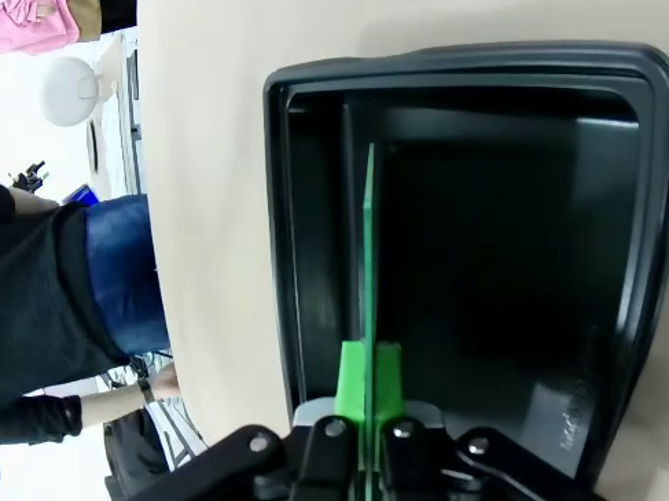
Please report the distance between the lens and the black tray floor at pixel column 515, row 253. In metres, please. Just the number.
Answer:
0.133
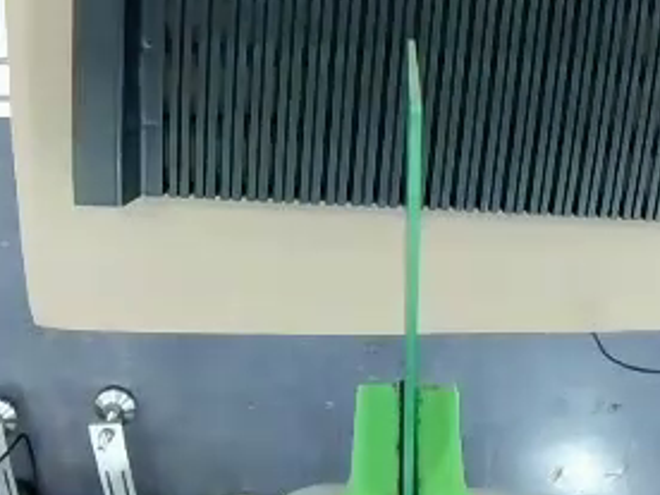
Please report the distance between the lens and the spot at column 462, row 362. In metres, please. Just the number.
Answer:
1.622
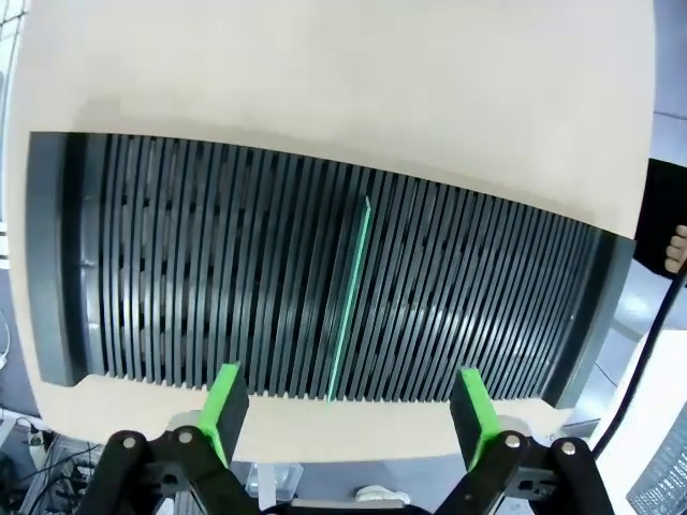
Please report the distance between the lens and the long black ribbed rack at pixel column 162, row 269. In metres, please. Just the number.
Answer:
0.238
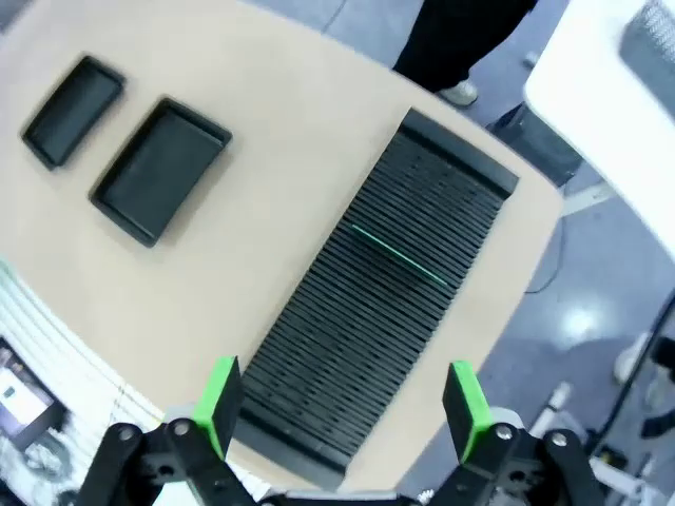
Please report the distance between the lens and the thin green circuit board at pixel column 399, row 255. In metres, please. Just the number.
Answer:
0.472
